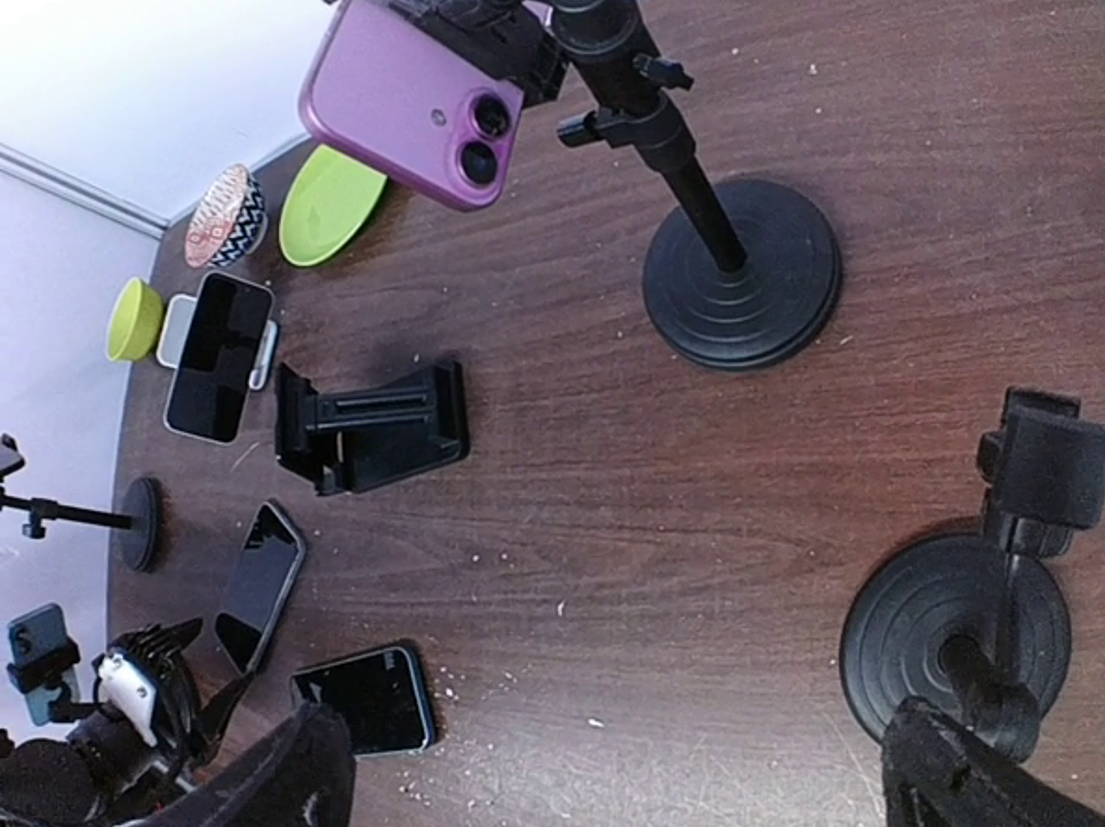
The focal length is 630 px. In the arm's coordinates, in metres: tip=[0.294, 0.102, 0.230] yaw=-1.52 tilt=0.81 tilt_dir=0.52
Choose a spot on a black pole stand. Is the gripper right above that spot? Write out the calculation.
Black pole stand: pixel (741, 264)
Going straight down, the gripper lands at: (812, 634)
Gap right in the image: about -0.016 m
Gap up in the image: about 0.187 m
Image right, in the arm's axes = (cos(yaw), sin(yaw)) = (cos(-1.52), sin(-1.52)) = (0.051, -0.999)
Image up, in the arm's axes = (-sin(yaw), cos(yaw)) = (0.999, 0.051)
Move = gap right * image right + gap up * image up = -0.016 * (0.051, -0.999) + 0.187 * (0.999, 0.051) = (0.186, 0.026) m
Goal = tip + move = (0.294, 0.102) + (0.186, 0.026) = (0.480, 0.128) m
Distance to move = sqrt(0.186^2 + 0.026^2) = 0.188 m
Lined up (within 0.02 m)? 0.188 >= 0.02, so no
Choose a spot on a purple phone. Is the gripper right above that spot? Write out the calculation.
Purple phone: pixel (391, 97)
Going straight down, the gripper lands at: (812, 634)
Gap right in the image: about -0.061 m
Gap up in the image: about 0.155 m
Image right, in the arm's axes = (cos(yaw), sin(yaw)) = (cos(-1.52), sin(-1.52)) = (0.051, -0.999)
Image up, in the arm's axes = (-sin(yaw), cos(yaw)) = (0.999, 0.051)
Move = gap right * image right + gap up * image up = -0.061 * (0.051, -0.999) + 0.155 * (0.999, 0.051) = (0.152, 0.069) m
Goal = tip + move = (0.294, 0.102) + (0.152, 0.069) = (0.446, 0.171) m
Distance to move = sqrt(0.152^2 + 0.069^2) = 0.167 m
Lined up (within 0.02 m)? 0.167 >= 0.02, so no
